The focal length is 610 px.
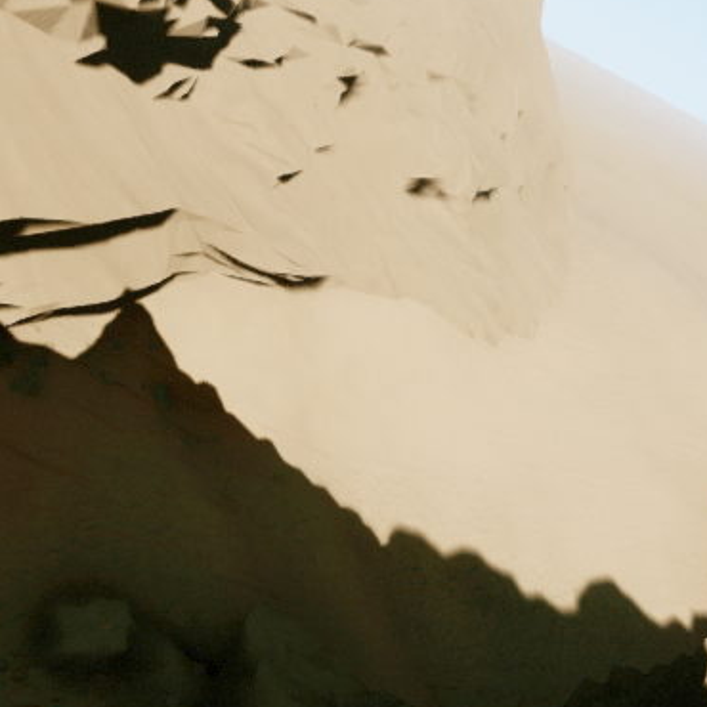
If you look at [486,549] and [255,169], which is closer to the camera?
[255,169]

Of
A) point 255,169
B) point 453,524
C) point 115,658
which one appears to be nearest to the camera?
point 115,658

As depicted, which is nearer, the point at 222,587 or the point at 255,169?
the point at 222,587

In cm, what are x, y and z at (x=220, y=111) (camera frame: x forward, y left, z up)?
(1819, 397, 715)

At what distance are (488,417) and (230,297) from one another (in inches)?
518

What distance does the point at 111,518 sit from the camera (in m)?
14.0

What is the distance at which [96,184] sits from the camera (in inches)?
551

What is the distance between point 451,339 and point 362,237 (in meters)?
6.29

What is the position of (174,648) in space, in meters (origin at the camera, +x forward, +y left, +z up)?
(12.24, 3.67, -6.04)

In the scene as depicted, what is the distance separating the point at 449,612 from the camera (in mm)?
20370

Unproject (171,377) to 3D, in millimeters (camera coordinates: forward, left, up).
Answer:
(17988, 5455, -719)

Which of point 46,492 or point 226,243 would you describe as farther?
point 226,243

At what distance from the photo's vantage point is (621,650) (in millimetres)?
23129

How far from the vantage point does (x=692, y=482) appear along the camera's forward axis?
31.6 metres

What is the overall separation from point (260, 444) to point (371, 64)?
13.1 metres

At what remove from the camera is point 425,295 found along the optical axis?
25257 millimetres

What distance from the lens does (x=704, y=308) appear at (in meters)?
50.2

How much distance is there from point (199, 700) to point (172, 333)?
10.3 metres

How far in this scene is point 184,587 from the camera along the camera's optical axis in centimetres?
1395

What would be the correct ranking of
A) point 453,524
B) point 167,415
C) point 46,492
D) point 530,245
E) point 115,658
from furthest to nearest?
point 530,245
point 453,524
point 167,415
point 46,492
point 115,658

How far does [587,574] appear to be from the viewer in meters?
24.8

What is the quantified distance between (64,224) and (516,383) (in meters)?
21.4

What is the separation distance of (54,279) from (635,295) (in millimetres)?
37532
